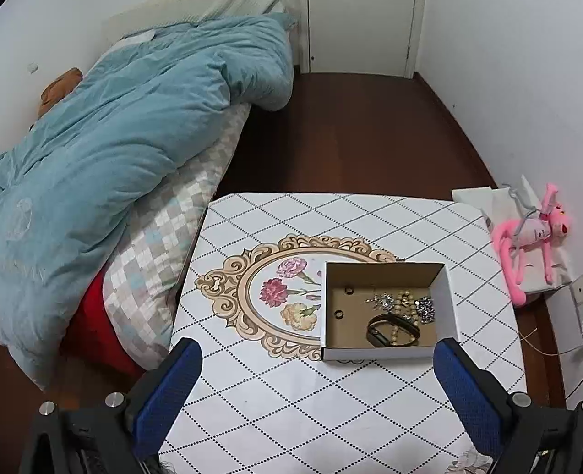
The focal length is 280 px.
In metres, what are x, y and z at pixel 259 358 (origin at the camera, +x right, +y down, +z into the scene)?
(-0.047, 0.169, 0.368)

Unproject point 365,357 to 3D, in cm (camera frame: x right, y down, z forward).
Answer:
(9.6, 16.0, 34.0)

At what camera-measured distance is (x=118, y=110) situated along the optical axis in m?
0.541

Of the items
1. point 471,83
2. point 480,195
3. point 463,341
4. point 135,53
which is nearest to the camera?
point 463,341

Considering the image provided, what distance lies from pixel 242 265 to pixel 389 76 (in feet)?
7.211

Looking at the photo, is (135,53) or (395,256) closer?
(395,256)

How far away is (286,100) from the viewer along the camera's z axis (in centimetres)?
111.3

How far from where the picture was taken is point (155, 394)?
7.1 cm

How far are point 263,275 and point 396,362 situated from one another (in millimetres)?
245

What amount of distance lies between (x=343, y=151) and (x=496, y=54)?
930 mm

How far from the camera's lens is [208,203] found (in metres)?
0.590

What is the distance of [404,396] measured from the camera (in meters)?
0.314

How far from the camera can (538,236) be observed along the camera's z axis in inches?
25.22

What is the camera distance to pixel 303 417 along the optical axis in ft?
1.029

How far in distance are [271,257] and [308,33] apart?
2.014 m

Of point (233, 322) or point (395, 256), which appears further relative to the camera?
point (395, 256)

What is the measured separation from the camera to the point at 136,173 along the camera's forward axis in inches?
17.32
